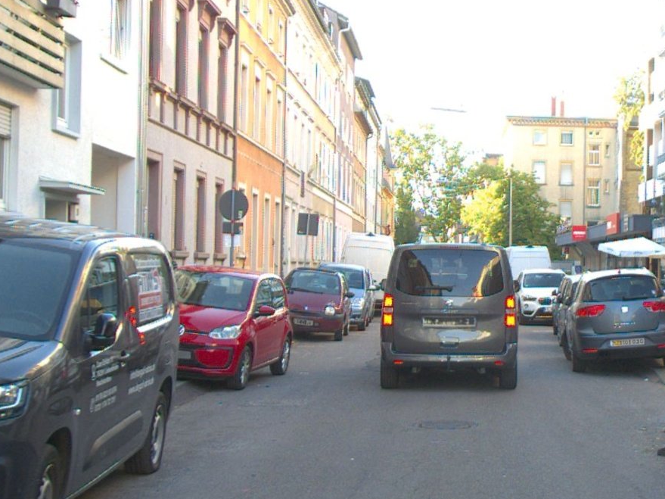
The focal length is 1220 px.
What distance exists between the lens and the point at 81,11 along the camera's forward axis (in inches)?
804

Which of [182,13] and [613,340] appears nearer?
[613,340]

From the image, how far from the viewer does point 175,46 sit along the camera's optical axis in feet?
89.4

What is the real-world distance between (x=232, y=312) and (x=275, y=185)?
2670 centimetres

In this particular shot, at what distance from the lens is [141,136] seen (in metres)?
24.2

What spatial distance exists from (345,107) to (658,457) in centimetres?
6251

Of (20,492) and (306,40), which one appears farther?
(306,40)

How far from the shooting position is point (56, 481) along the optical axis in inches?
276

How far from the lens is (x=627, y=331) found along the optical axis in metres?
18.9

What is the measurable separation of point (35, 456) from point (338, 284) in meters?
21.6

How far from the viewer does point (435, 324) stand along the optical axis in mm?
15548

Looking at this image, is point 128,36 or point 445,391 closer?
point 445,391

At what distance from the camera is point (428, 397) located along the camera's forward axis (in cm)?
1527

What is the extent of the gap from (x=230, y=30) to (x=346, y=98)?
39.5 meters

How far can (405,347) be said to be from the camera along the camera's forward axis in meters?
15.6

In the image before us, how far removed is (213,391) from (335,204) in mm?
48683

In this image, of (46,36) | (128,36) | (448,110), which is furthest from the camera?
(448,110)

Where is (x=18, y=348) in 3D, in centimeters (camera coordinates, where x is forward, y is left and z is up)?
(681, 167, -51)

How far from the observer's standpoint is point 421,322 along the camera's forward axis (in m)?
15.6

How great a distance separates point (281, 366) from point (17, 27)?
5860 millimetres

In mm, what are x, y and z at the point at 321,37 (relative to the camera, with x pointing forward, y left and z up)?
(54637, 470, 8933)

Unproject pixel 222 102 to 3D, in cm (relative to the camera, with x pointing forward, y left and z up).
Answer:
(3328, 290, 374)

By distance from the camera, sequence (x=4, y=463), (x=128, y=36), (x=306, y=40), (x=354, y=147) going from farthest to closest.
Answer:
(x=354, y=147)
(x=306, y=40)
(x=128, y=36)
(x=4, y=463)
